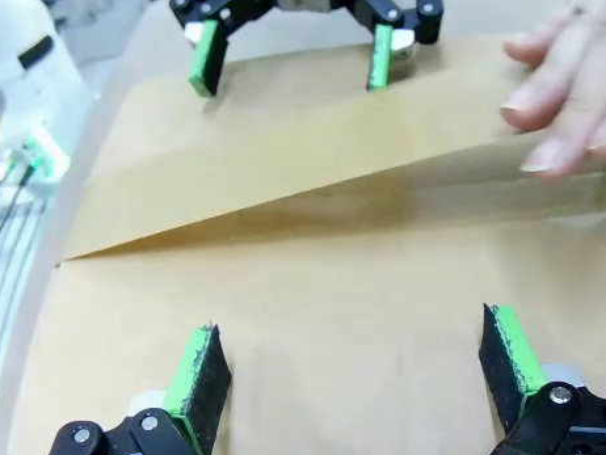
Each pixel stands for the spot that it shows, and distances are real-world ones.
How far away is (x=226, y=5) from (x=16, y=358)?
0.285 m

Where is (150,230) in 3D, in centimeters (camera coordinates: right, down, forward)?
(-6.7, 0.1, 20.2)

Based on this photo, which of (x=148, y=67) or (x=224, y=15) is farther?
(x=148, y=67)

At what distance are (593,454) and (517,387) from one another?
0.024 meters

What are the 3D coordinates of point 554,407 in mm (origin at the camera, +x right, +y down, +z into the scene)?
(50, 37, 83)

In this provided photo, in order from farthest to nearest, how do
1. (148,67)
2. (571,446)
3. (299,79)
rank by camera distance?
1. (148,67)
2. (299,79)
3. (571,446)

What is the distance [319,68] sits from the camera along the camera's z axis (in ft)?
0.835

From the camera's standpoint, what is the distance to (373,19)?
9.03 inches

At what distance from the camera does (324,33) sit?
48.8 centimetres

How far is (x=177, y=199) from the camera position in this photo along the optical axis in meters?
0.208

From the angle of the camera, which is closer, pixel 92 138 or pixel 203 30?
pixel 203 30

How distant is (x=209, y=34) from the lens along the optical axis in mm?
237

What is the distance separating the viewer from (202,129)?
0.243 m

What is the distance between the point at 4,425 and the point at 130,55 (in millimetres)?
433

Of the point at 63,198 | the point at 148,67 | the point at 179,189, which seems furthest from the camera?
the point at 148,67

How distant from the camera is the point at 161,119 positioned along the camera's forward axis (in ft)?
0.839

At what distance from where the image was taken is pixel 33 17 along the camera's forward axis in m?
0.478

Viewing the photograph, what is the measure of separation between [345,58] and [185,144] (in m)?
0.101

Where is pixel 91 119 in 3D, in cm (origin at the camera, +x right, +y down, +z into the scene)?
(-22.2, -11.1, 45.8)

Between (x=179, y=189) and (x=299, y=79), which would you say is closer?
(x=179, y=189)

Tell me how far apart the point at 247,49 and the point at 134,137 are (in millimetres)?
283

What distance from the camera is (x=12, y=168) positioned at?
0.589m

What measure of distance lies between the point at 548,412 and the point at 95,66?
261.2 cm
